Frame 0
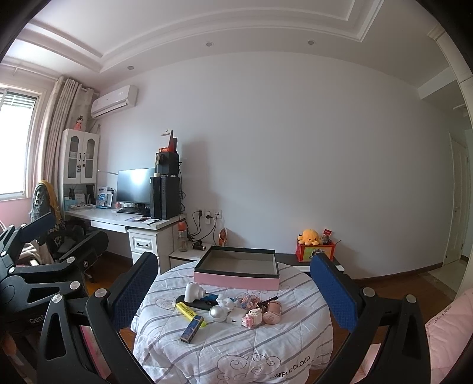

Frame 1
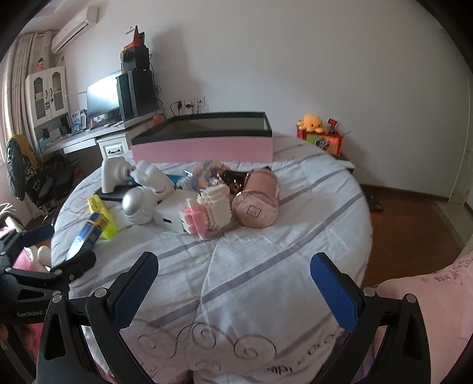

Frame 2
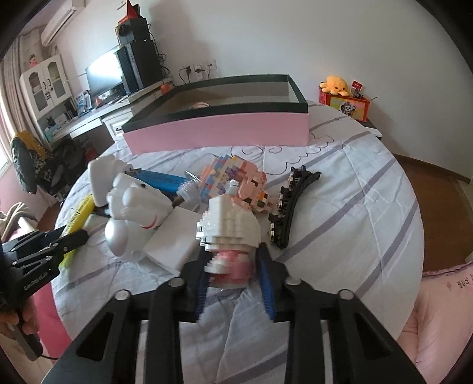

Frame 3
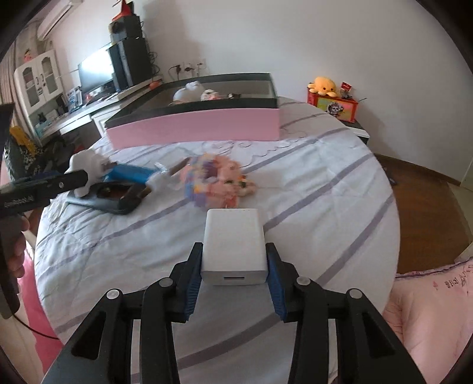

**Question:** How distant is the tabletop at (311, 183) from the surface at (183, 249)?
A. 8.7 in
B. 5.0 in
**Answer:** B. 5.0 in

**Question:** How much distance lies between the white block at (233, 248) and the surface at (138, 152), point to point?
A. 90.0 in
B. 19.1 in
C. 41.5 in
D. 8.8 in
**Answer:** D. 8.8 in

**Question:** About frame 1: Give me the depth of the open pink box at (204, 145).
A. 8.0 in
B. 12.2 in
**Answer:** B. 12.2 in

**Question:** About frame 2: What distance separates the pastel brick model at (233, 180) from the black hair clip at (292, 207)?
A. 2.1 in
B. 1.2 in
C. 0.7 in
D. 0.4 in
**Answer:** A. 2.1 in

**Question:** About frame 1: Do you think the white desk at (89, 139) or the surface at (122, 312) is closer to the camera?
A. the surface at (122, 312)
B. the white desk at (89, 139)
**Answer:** A. the surface at (122, 312)

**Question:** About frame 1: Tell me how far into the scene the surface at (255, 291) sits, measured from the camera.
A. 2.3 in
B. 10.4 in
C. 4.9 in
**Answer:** C. 4.9 in

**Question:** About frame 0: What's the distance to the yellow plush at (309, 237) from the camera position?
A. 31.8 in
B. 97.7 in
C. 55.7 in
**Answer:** C. 55.7 in

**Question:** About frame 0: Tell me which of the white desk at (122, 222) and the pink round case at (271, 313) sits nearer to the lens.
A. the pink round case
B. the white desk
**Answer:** A. the pink round case

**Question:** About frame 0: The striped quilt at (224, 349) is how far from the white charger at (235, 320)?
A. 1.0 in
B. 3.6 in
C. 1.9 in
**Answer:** B. 3.6 in

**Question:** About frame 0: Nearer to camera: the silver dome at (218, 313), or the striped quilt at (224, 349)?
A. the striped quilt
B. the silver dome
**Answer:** A. the striped quilt

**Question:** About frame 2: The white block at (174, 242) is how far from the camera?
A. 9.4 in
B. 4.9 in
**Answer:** B. 4.9 in

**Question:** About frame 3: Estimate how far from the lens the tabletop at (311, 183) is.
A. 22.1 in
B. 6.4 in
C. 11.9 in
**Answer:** B. 6.4 in

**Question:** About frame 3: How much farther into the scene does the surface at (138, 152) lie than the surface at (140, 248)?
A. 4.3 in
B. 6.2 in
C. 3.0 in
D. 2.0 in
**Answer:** A. 4.3 in

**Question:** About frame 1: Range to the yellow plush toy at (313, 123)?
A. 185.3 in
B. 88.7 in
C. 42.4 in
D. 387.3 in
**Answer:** C. 42.4 in

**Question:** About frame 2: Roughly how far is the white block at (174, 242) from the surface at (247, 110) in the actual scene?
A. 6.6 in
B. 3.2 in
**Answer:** A. 6.6 in

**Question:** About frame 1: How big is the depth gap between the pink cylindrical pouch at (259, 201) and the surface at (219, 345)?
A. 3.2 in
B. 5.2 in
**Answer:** A. 3.2 in

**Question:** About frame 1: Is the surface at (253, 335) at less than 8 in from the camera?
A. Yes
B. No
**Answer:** A. Yes

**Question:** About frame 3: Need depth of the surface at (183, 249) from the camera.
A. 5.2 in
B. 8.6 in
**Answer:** A. 5.2 in

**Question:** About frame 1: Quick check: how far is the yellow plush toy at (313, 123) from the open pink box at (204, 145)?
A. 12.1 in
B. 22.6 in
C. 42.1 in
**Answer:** C. 42.1 in

